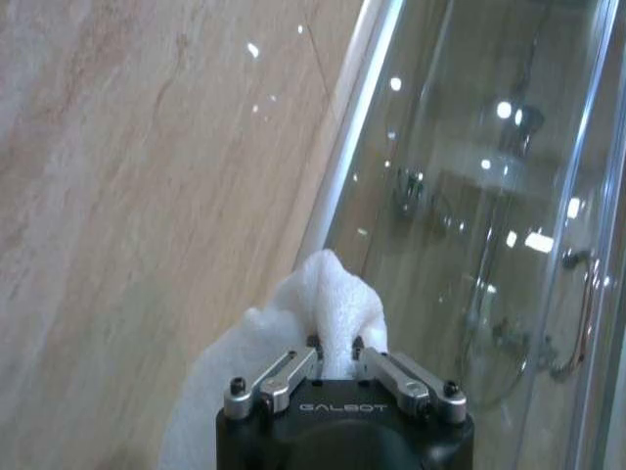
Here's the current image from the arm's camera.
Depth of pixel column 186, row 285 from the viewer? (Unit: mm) 284 mm.
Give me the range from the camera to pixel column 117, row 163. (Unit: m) 0.203 m.
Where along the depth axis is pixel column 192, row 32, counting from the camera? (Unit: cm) 23.0 cm.
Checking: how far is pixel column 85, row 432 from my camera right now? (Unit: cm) 22.6 cm.
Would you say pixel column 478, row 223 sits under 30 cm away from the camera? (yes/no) No.
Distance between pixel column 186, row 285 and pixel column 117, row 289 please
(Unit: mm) 66 mm.
